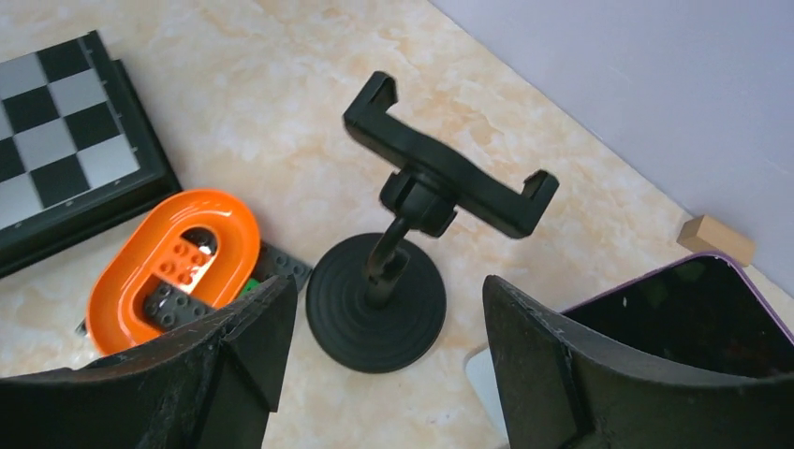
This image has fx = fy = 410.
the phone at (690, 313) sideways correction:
right 0.150 m
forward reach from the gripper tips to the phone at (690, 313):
0.015 m
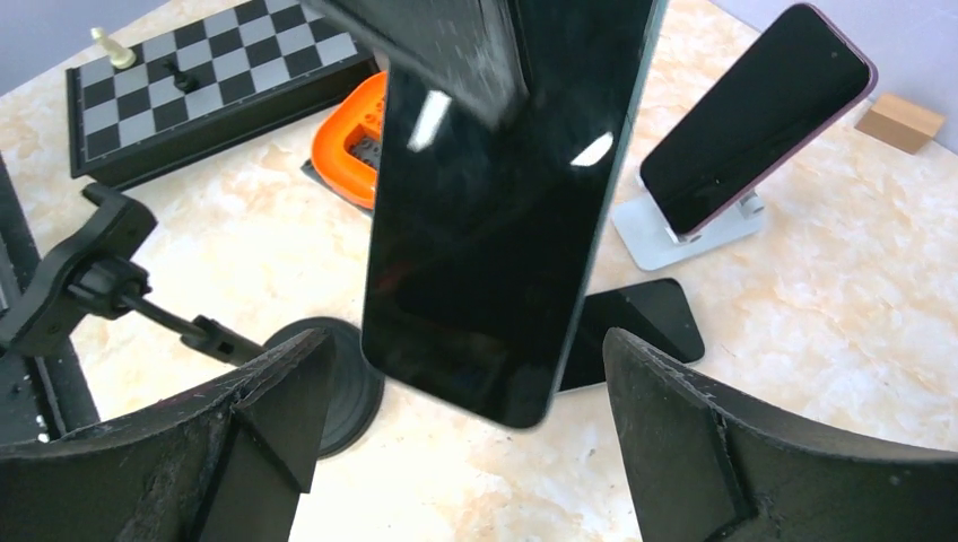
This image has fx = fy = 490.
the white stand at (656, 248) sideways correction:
right 0.150 m
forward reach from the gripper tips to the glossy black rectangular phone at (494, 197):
0.026 m
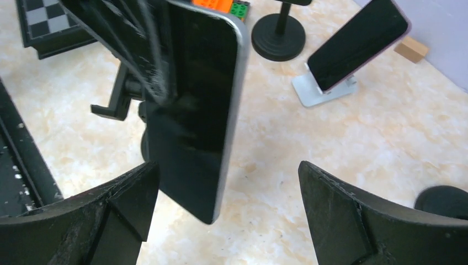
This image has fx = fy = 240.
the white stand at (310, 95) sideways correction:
right 0.149 m
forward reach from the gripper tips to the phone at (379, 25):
0.245 m
